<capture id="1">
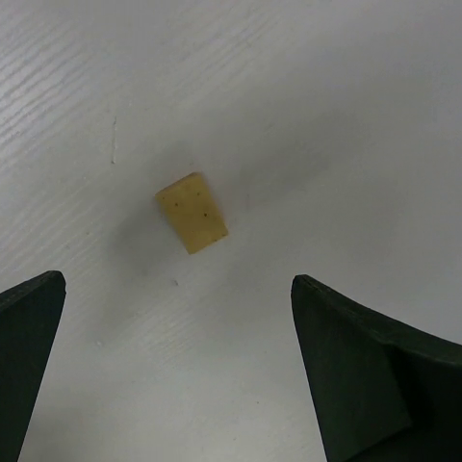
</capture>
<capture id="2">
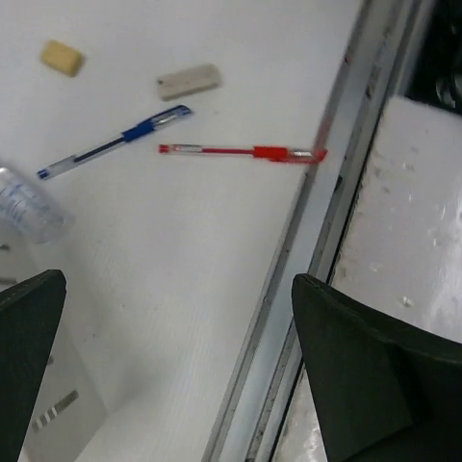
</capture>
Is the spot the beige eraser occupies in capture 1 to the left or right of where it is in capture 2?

Right.

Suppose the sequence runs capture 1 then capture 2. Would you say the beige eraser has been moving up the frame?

Yes.

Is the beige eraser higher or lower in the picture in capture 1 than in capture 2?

Lower.

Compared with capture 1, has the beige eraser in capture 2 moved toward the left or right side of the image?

Left.

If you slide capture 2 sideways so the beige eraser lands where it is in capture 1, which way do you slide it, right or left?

Right.

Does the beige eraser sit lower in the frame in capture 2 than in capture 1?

No.

